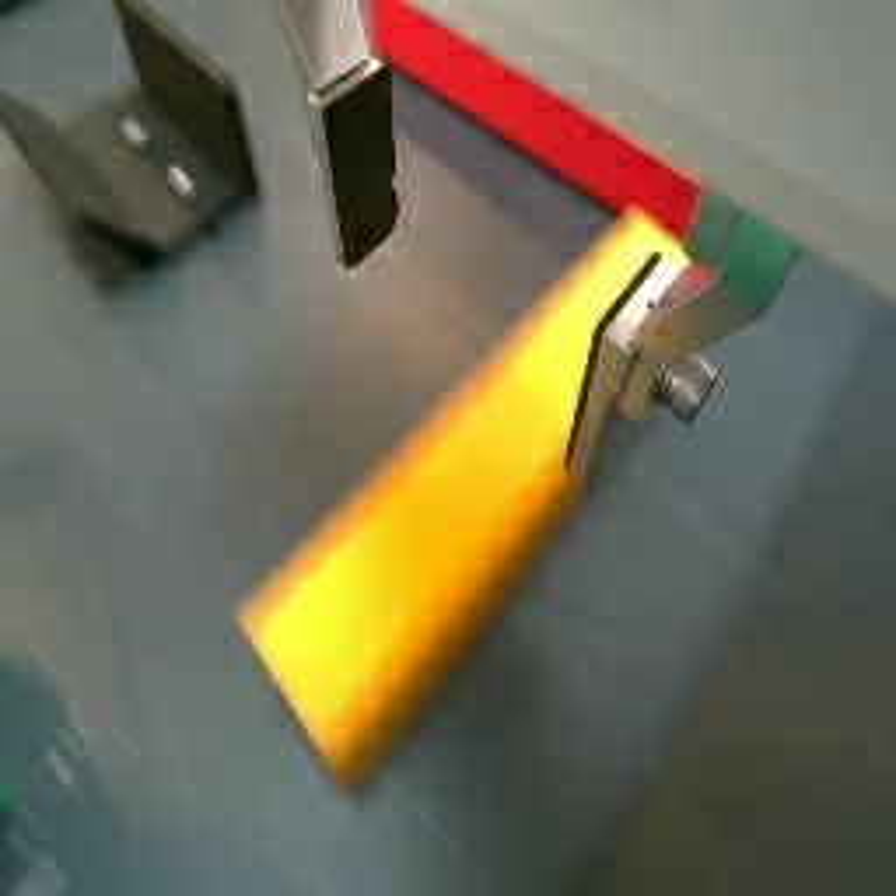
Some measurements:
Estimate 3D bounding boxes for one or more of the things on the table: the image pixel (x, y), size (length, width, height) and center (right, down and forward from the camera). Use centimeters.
- yellow block: [411, 568], [19.5, 6.5, 3.7], [1.8, -0.2, 20.5] cm

